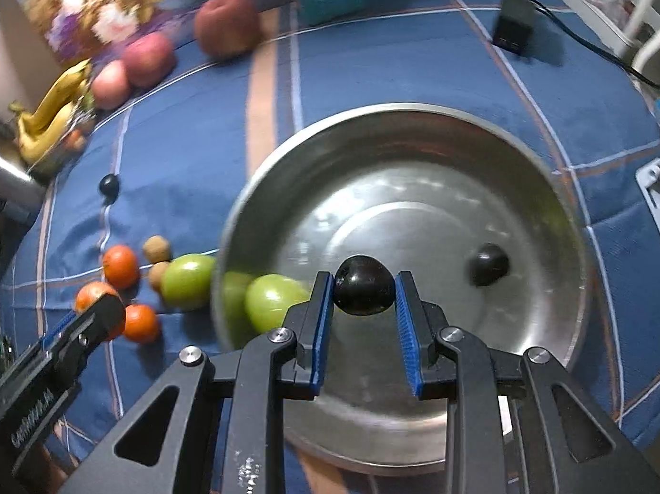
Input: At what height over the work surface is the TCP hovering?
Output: 2.1 in
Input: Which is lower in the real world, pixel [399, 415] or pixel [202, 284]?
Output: Pixel [399, 415]
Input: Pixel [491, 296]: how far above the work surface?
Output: 0.0 in
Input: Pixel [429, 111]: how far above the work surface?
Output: 1.2 in
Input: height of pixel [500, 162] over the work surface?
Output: 0.7 in
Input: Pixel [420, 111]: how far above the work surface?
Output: 1.1 in
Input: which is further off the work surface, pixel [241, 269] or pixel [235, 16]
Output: Pixel [235, 16]
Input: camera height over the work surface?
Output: 7.3 in
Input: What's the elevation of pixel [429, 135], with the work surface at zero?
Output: 0.6 in
